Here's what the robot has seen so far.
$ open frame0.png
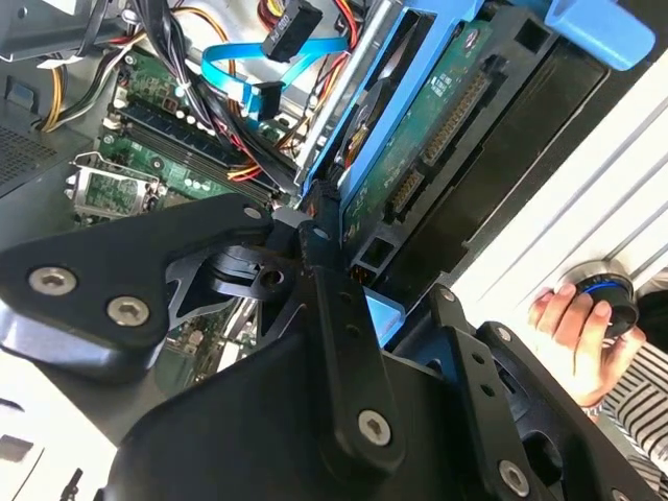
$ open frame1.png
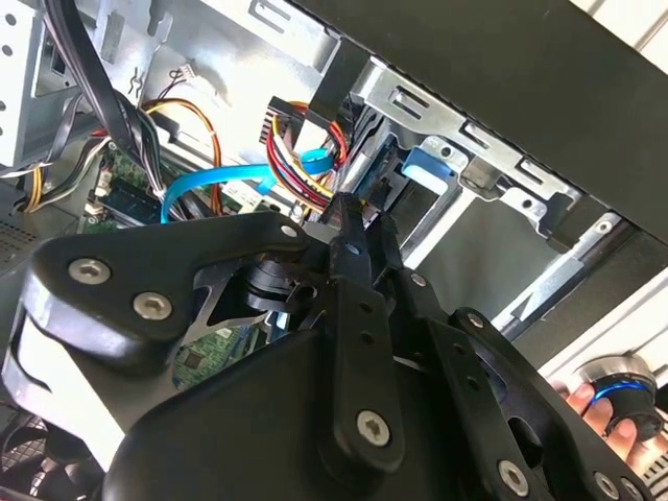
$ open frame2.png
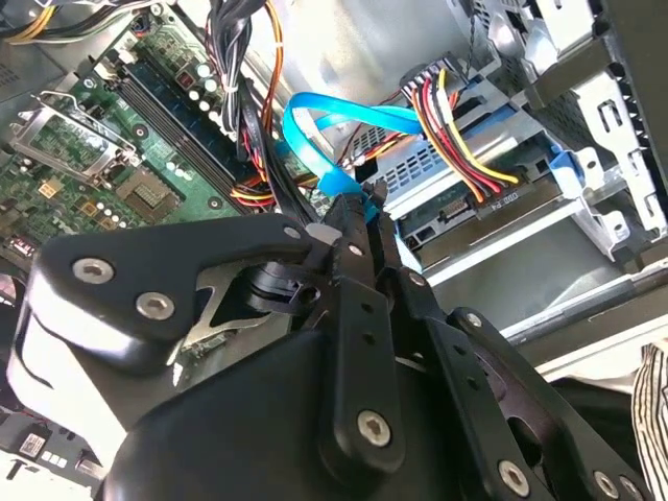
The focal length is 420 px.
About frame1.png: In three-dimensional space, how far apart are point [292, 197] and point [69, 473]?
27.8 cm
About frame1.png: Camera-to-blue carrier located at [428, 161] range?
14.2 cm
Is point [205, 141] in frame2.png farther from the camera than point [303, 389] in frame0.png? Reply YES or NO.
YES
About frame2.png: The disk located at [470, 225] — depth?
18.5 cm
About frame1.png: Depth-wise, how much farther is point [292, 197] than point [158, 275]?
24.4 cm
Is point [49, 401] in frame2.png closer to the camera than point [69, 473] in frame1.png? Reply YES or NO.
YES
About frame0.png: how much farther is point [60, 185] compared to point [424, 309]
22.2 cm
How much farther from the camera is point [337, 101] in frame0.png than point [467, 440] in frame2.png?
13.2 cm
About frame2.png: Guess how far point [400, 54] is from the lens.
28.7 cm
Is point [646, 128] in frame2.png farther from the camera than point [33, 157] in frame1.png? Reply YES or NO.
NO
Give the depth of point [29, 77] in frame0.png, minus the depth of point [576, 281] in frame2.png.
12.5 cm
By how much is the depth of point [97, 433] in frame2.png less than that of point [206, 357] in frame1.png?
34.5 cm
